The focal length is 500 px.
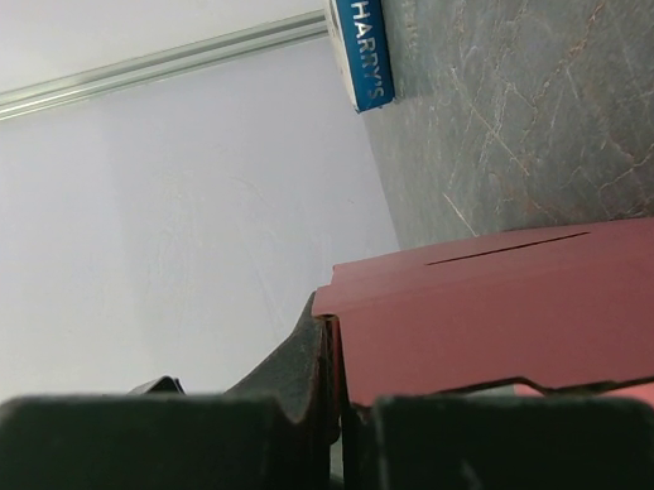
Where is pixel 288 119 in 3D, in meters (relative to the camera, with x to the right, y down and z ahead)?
(-0.058, -0.193, 0.758)

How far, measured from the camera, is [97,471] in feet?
0.103

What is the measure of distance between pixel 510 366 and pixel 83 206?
80.6cm

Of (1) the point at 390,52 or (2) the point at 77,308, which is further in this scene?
(2) the point at 77,308

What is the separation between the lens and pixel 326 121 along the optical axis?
0.751 meters

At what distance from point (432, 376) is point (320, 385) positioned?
0.061ft

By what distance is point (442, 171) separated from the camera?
1.001ft

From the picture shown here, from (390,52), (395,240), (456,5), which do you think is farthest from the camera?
(395,240)

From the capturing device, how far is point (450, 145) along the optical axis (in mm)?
273

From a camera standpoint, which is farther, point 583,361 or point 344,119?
point 344,119

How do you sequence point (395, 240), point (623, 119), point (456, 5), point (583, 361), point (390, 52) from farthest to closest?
point (395, 240)
point (390, 52)
point (456, 5)
point (623, 119)
point (583, 361)

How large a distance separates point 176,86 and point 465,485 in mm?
831

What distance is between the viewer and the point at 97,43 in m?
0.715

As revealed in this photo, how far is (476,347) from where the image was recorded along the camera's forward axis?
8.1 centimetres

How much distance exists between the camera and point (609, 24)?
0.363ft

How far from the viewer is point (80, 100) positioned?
30.93 inches

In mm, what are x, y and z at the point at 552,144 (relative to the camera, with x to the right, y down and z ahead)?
(72, -32, 154)

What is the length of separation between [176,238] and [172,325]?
130mm

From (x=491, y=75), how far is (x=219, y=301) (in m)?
0.612

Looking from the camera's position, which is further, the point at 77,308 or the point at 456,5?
the point at 77,308

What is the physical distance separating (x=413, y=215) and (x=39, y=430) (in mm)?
448

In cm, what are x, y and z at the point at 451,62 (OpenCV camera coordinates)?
(5.9, -8.7, 23.2)

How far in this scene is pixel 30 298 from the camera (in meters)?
0.759
